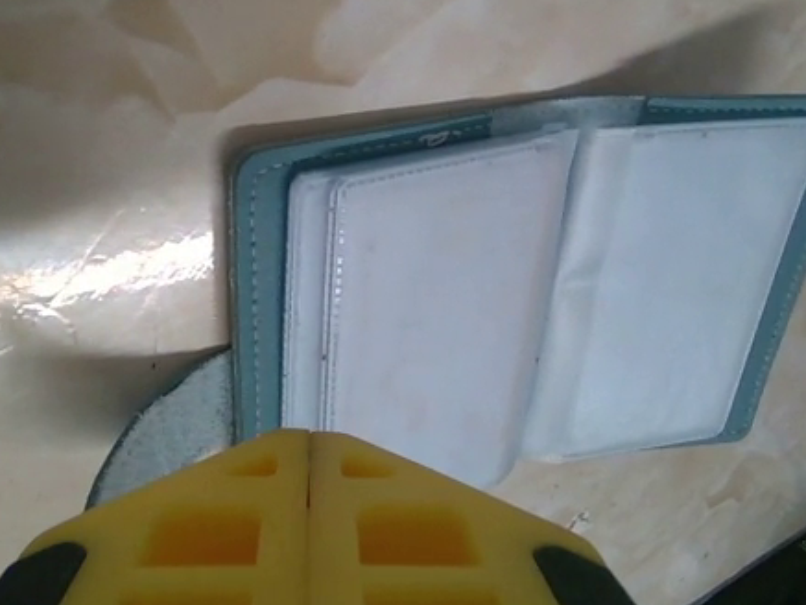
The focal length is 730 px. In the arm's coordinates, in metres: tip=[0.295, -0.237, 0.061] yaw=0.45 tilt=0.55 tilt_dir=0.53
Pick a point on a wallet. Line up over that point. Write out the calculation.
Wallet: at (546, 279)
Going straight down, the gripper lands at: (172, 302)
Offset right in the picture: about 0.087 m
Offset up in the picture: about -0.014 m (as if seen from straight overhead; perspective puts the point's pixel above the landing spot)
Picture right, in the arm's axes = (cos(yaw), sin(yaw)) = (cos(0.45), sin(0.45)) = (0.900, 0.435)
Picture up, in the arm's axes = (-sin(yaw), cos(yaw)) = (-0.435, 0.900)
Move = offset right * picture right + offset up * picture up = 0.087 * (0.900, 0.435) + (-0.014) * (-0.435, 0.900) = (0.084, 0.025) m
New position = tip + move = (0.295, -0.237) + (0.084, 0.025) = (0.379, -0.212) m
Distance to move = sqrt(0.084^2 + 0.025^2) = 0.088 m
Lined up before moving (within 0.02 m)? 0.088 >= 0.02, so no
